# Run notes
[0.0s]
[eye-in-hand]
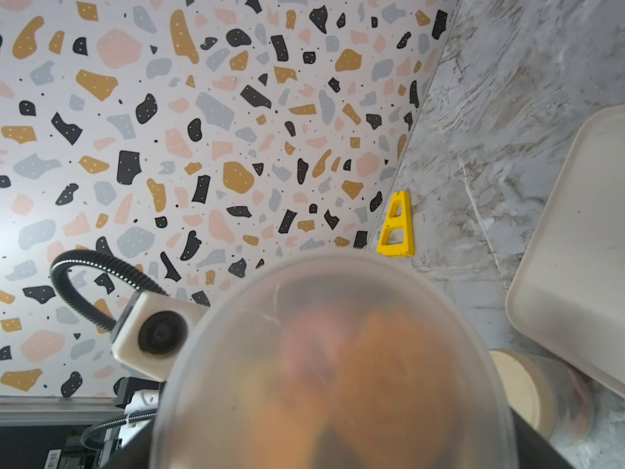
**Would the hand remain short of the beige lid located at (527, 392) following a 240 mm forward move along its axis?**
no

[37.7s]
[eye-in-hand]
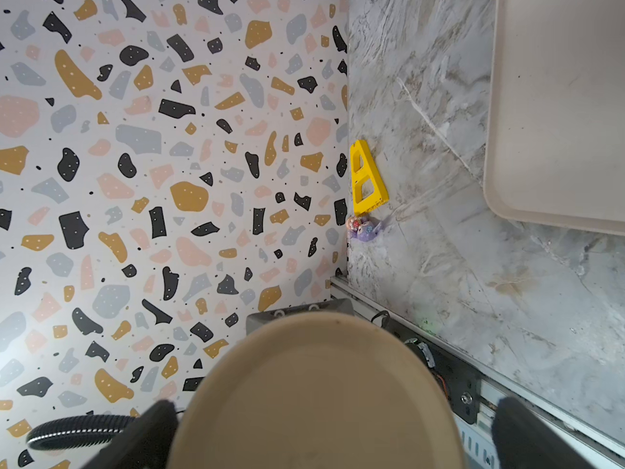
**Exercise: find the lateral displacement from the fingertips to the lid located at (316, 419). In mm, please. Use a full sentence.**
The horizontal offset in the image from the tool tip to the lid located at (316, 419) is 6 mm to the left.

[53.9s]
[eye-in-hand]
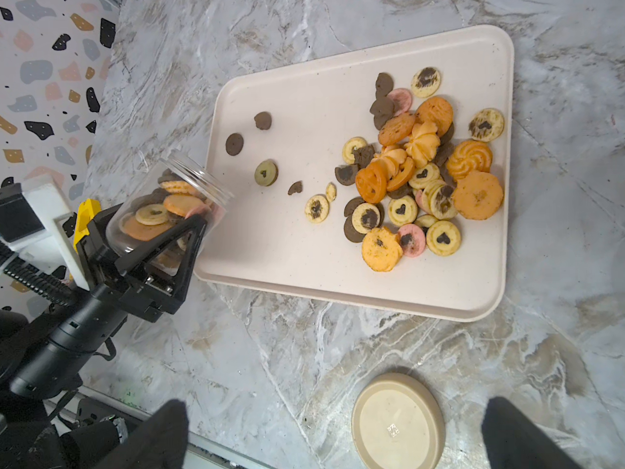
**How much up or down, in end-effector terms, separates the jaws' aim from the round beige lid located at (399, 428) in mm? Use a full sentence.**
In the wrist view, the vertical jog that puts the tool tip in line with the round beige lid located at (399, 428) is 183 mm down.

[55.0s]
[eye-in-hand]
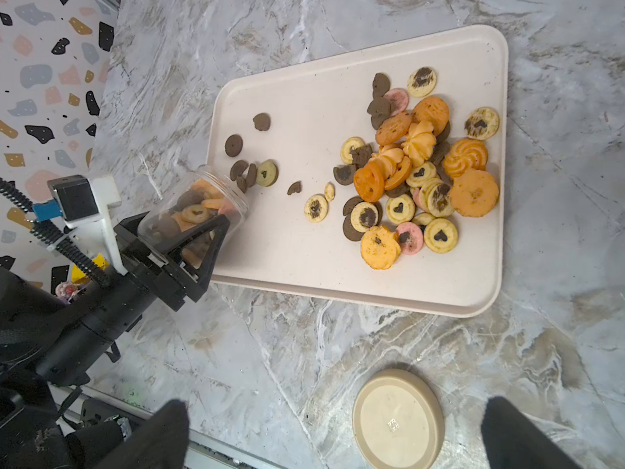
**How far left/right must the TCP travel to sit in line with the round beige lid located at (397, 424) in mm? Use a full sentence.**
The arm's lateral step to align the jaws with the round beige lid located at (397, 424) is 53 mm to the right.

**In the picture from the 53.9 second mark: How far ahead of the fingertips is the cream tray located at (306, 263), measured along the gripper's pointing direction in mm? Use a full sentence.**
The fingertips would come level with the cream tray located at (306, 263) after a forward move of 253 mm.

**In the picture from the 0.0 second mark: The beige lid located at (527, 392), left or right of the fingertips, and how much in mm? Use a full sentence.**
Centering the tool tip on the beige lid located at (527, 392) calls for a sideways translation of 166 mm to the right.

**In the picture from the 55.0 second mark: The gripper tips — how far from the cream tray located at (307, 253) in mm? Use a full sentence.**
The cream tray located at (307, 253) is located 285 mm from the end effector's fingertips.

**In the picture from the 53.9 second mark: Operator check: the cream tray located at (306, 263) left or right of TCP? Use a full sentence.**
To line up with the cream tray located at (306, 263), the gripper must shift left.

